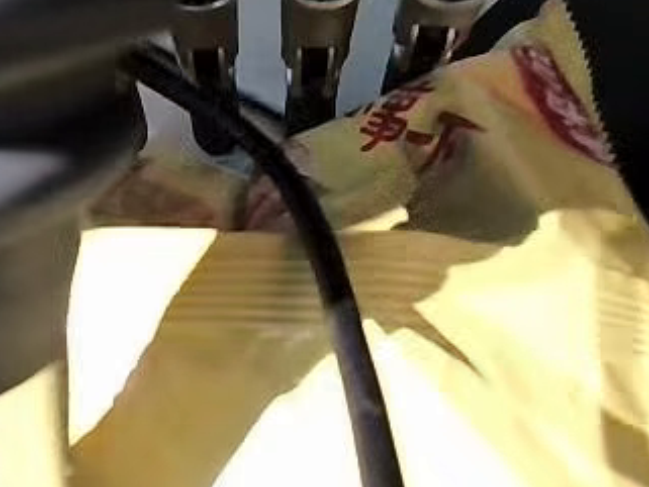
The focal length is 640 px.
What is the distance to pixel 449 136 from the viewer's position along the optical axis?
6.09 inches

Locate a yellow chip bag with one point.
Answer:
[445,382]

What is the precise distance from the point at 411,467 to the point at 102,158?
0.07 meters

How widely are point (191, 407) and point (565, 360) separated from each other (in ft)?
0.22

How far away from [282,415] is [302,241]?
36mm

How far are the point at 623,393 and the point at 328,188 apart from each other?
2.84 inches

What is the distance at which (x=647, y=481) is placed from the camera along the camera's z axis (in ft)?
0.36

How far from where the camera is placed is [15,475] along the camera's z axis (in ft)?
0.24

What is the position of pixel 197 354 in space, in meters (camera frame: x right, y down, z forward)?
(-0.025, 0.022, 0.120)

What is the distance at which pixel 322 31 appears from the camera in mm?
140

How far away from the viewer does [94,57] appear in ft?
0.18

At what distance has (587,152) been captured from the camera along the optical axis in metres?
0.15

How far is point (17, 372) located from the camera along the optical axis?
6.6 centimetres

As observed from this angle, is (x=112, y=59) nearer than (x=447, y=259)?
Yes

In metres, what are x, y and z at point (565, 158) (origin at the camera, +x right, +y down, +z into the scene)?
(0.050, -0.018, 0.150)

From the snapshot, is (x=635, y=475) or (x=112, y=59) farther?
(x=635, y=475)

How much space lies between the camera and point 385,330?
124mm

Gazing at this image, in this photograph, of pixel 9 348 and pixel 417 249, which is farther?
pixel 417 249
